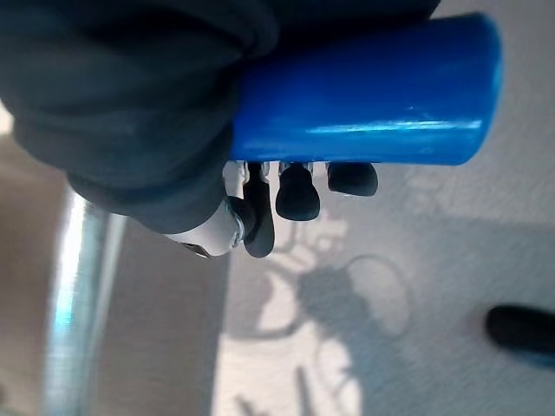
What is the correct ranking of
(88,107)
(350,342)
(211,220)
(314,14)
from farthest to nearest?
(350,342)
(211,220)
(314,14)
(88,107)

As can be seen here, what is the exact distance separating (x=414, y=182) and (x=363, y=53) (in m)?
0.469

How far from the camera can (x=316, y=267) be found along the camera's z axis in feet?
1.571

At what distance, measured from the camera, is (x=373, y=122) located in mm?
73

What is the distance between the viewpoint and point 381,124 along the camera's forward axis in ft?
0.236

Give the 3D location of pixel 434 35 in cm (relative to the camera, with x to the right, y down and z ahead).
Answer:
(4.0, -4.3, 6.4)

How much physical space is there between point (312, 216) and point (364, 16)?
9.5 cm

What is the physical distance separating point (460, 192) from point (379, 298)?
0.748ft

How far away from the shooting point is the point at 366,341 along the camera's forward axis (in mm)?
455

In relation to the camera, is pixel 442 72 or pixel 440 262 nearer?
pixel 442 72

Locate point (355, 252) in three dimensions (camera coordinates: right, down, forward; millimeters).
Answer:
(156, 54, 474)

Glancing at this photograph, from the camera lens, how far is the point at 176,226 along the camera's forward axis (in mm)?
84

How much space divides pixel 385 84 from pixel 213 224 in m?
0.065

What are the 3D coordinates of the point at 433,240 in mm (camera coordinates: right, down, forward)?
(285, 33, 466)

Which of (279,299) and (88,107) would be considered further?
(279,299)

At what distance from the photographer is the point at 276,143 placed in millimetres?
87

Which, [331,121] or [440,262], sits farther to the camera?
[440,262]

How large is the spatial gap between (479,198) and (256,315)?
43.2 centimetres

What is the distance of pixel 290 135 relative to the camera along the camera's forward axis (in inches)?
3.30

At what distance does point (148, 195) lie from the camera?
66mm

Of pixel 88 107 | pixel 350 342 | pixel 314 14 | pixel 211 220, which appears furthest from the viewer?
pixel 350 342

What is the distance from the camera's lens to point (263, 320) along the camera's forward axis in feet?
1.577

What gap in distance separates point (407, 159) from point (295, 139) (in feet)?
0.108
